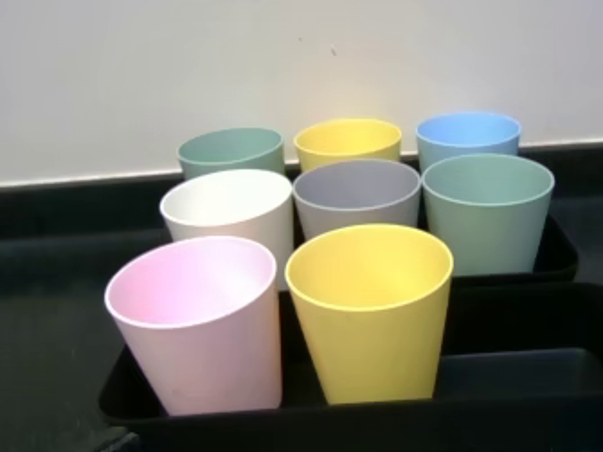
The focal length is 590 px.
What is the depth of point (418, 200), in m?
0.344
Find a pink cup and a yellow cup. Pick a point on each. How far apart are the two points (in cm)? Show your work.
Pink cup: at (209, 278), depth: about 29.1 cm
Yellow cup: at (369, 272), depth: about 29.4 cm
Difference in the image plane: about 8.0 cm
Depth difference = 29.4 - 29.1 = 0.3 cm
Straight-line distance = sqrt(difference in the image plane^2 + depth difference^2) = sqrt(8.0^2 + 0.3^2) = 8.0 cm
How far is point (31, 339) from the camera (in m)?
0.371
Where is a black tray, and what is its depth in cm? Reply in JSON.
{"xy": [553, 368], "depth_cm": 32.2}
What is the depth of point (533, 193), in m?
0.350
